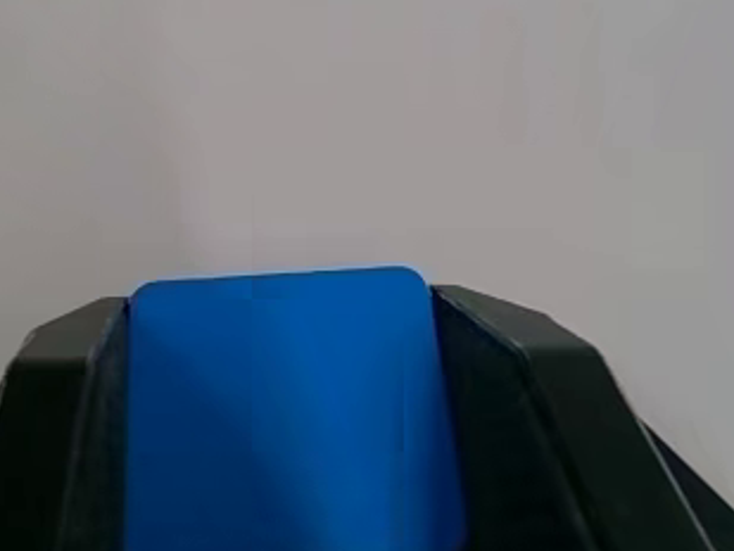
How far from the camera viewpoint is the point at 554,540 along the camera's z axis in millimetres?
67

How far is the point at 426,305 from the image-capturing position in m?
0.095

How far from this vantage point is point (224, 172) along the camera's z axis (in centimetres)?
12.7

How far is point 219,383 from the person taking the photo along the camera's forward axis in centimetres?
9.0

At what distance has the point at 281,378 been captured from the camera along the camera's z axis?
90 millimetres

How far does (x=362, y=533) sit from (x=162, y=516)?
0.018 m

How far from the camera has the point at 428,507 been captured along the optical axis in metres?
0.087

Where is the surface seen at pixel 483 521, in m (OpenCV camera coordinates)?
(0.010, 0.021, 0.081)

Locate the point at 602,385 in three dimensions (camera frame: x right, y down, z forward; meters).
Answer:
(0.018, 0.008, 0.075)

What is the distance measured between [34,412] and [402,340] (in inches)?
1.50

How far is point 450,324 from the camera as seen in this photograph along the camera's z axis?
92mm

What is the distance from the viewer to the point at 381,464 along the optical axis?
88mm

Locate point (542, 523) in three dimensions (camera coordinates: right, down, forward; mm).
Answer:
(12, 18, 69)

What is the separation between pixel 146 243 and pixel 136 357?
0.104 feet

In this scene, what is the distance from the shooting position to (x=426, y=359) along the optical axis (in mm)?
93

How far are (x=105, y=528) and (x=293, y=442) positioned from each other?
2.0 cm
